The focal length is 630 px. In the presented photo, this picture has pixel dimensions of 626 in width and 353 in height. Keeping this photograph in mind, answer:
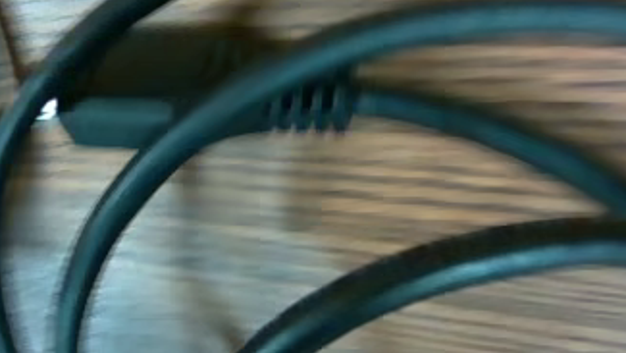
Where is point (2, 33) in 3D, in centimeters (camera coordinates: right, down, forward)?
(-5.8, -2.7, 11.0)

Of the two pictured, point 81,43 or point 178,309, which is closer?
point 81,43

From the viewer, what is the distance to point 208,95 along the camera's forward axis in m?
0.097

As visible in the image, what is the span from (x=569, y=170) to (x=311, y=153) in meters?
0.037

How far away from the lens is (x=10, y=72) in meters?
0.113

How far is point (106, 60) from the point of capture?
0.105 metres

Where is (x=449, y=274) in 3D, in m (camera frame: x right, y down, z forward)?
(0.017, 0.013, 0.086)

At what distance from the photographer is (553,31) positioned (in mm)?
89

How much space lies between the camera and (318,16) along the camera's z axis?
9.6 cm

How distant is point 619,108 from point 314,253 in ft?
0.164

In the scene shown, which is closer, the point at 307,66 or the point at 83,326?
the point at 307,66

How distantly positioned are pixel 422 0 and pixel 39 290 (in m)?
0.101

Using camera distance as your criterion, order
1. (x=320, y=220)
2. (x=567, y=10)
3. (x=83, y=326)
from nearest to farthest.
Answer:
(x=567, y=10) → (x=320, y=220) → (x=83, y=326)

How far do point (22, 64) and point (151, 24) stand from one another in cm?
3.0

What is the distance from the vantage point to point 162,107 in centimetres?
10.1

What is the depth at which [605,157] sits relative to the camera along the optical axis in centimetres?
9.5

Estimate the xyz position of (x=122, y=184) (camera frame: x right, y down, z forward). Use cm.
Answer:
(-3.3, 0.1, 10.6)

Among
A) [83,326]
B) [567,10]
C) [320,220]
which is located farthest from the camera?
[83,326]

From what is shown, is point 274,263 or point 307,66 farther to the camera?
point 274,263

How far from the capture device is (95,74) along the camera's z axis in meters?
0.106

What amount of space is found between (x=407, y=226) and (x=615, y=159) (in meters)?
0.030

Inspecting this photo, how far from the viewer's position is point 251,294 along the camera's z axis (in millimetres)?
119
